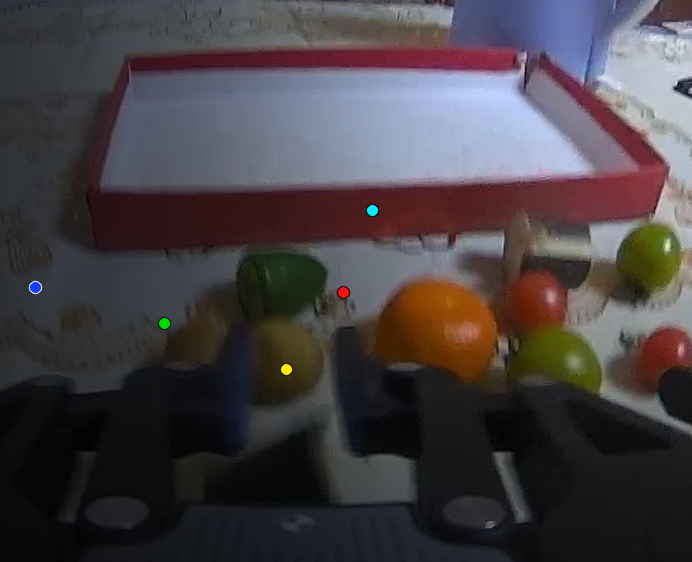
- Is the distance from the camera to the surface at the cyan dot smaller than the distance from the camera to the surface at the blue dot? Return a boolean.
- False
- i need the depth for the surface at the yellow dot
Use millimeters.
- About 203 mm.
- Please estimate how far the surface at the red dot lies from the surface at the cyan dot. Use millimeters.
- About 44 mm.
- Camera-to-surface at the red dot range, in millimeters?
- About 266 mm.
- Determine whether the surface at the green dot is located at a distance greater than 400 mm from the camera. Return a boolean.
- False
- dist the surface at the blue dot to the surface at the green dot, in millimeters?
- About 63 mm.
